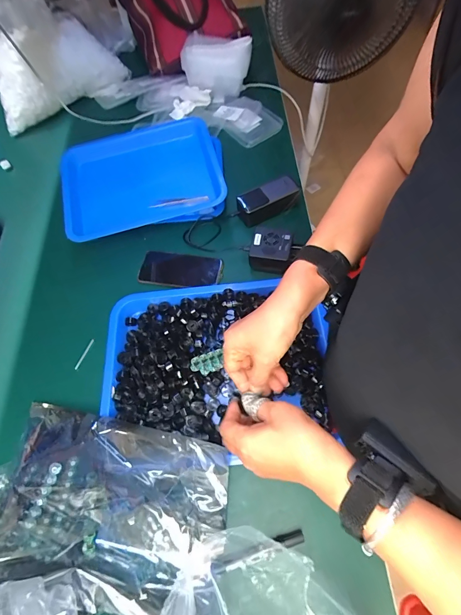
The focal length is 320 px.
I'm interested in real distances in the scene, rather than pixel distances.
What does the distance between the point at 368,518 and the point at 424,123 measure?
338mm

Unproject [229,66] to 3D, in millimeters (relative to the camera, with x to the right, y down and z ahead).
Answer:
(-2, -593, 782)

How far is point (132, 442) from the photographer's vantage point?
468mm

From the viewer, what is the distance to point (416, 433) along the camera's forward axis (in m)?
0.251

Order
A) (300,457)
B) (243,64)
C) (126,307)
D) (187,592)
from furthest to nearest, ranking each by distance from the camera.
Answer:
(243,64)
(126,307)
(187,592)
(300,457)

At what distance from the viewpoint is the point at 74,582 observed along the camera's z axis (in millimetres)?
392

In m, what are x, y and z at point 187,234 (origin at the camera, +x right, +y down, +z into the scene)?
(-0.093, -0.157, 0.689)

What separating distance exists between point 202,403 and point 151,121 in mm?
756

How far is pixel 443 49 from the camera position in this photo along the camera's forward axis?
226mm

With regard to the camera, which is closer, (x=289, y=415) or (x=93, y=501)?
(x=289, y=415)

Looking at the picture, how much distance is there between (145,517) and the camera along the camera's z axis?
1.513 feet

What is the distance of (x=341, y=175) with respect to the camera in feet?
5.223

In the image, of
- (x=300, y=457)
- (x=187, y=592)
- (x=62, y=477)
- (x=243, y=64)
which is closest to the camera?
(x=300, y=457)

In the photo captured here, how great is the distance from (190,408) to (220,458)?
106mm

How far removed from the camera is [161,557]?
435 millimetres

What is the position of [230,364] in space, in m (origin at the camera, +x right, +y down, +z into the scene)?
(0.000, 0.067, 0.373)

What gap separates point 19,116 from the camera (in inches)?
30.04

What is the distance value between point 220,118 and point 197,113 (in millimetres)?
62

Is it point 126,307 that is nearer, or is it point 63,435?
point 63,435

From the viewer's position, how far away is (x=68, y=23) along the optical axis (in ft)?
2.367

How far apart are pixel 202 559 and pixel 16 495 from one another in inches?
10.71

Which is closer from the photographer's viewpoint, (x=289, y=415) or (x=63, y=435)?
(x=289, y=415)

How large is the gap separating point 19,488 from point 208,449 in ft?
0.902
